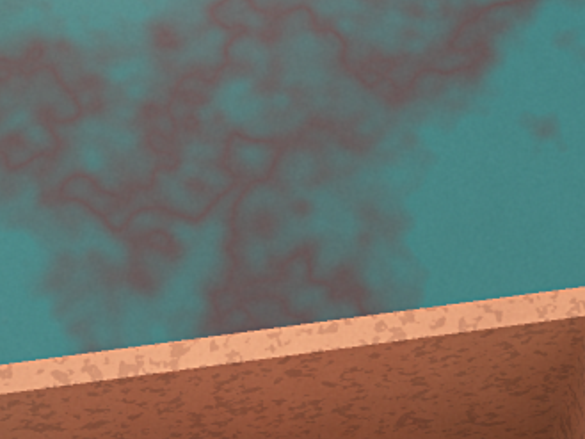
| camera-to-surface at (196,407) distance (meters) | 0.352 |
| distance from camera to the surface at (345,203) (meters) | 0.434 |
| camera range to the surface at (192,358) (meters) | 0.336 |
